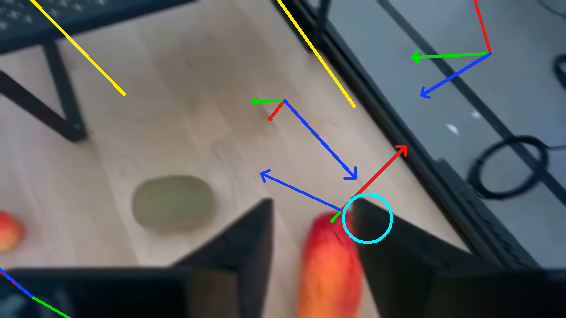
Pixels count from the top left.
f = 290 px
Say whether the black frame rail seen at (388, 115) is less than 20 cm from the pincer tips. nope
